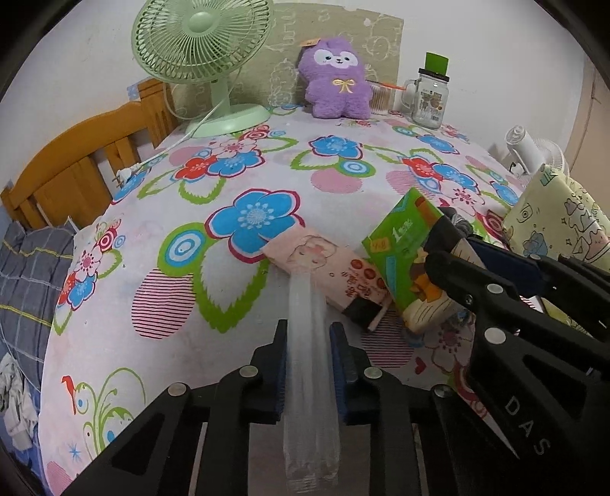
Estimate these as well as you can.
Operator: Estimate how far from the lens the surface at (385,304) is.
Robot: roughly 5.5 inches
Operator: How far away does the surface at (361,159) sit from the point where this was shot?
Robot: roughly 10.5 inches
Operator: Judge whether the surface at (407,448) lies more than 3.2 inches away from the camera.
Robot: no
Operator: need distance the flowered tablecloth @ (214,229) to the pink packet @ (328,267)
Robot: roughly 4.1 inches
